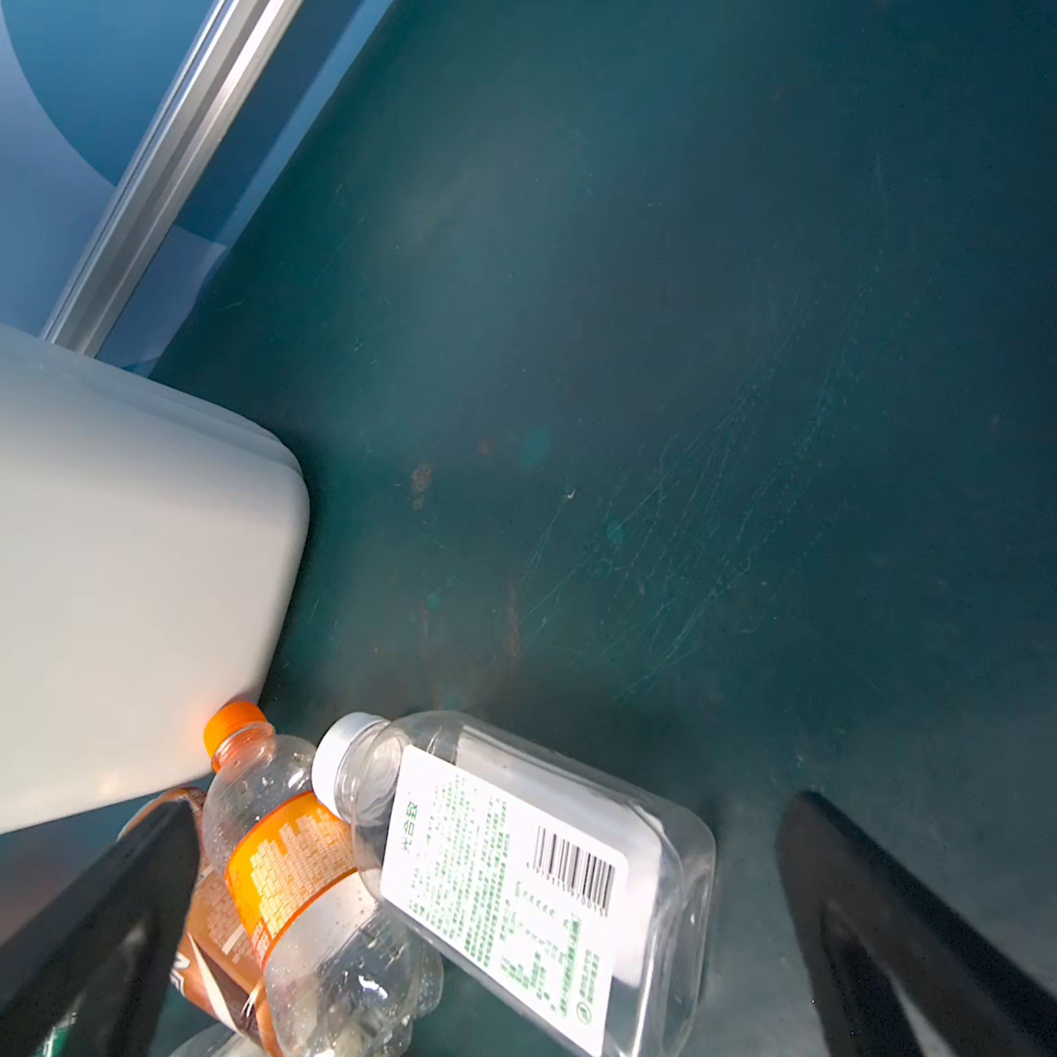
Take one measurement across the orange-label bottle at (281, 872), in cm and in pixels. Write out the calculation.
Actual span ≈ 3.8 cm
Edge pixels: (245, 837), (311, 901)
Span in pixels = √((311 − 245)² + (901 − 837)²) = 92 px
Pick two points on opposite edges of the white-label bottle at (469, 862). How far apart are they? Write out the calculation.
Actual span ≈ 15.0 cm
Edge pixels: (321, 799), (701, 961)
Span in pixels = √((701 − 321)² + (961 − 799)²) = 413 px
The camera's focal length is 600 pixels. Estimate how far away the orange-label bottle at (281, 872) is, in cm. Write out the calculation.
Distance from the camera = focal length × actual span ÷ span in pixels = 600 × 3.8 ÷ 92 = 24.8 cm
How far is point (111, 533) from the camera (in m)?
0.249
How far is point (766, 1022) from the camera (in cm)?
17.8
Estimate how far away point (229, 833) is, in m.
0.254
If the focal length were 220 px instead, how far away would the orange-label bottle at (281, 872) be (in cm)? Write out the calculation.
Distance from the camera = focal length × actual span ÷ span in pixels = 220 × 3.8 ÷ 92 = 9.1 cm
